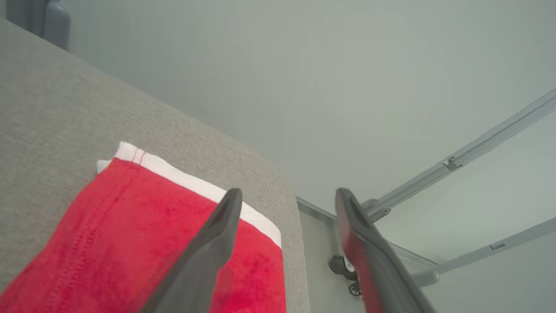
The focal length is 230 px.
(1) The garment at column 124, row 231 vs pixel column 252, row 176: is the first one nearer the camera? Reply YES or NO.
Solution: YES
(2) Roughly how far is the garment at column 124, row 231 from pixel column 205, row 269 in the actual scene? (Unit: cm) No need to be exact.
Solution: 9 centimeters
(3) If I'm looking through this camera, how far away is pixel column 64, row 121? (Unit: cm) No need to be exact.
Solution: 19 centimeters
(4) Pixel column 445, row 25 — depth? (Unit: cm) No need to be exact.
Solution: 46 centimeters
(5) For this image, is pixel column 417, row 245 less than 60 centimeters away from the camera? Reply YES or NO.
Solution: NO
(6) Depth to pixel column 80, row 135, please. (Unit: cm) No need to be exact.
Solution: 19 centimeters
